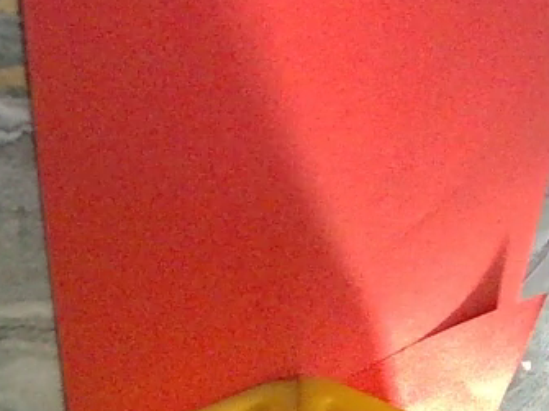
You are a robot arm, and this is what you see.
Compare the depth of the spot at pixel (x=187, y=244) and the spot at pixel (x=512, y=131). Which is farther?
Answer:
spot at pixel (x=512, y=131)
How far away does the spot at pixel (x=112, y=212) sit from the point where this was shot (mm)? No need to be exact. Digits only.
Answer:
60
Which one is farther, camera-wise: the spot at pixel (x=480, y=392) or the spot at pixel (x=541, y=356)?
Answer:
spot at pixel (x=541, y=356)
